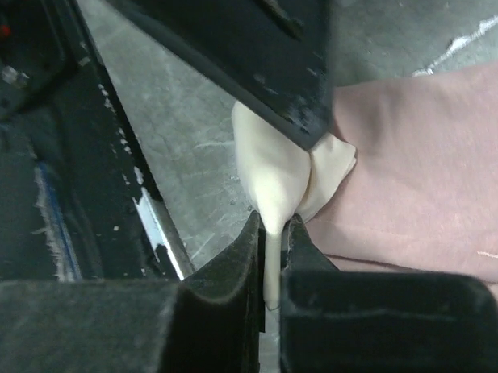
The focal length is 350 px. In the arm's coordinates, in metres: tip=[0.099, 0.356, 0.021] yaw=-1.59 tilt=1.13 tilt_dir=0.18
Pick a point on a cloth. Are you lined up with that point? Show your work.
Cloth: pixel (487, 184)
Going straight down, the gripper lands at: (281, 221)
Offset right in the image ≈ 0.081 m
Offset up in the image ≈ 0.013 m
Image right, in the arm's axes = (cos(yaw), sin(yaw)) = (cos(-1.59), sin(-1.59)) = (-0.019, -1.000)
Image up, in the arm's axes = (-sin(yaw), cos(yaw)) = (1.000, -0.019)
Move = offset right × image right + offset up × image up = 0.081 × (-0.019, -1.000) + 0.013 × (1.000, -0.019) = (0.011, -0.081) m
Goal = tip + move = (0.099, 0.356) + (0.011, -0.081) = (0.110, 0.275) m
Length of the move = √(0.011² + (-0.081)²) = 0.082 m
Lined up (within 0.02 m)? 0.082 ≥ 0.02, so no
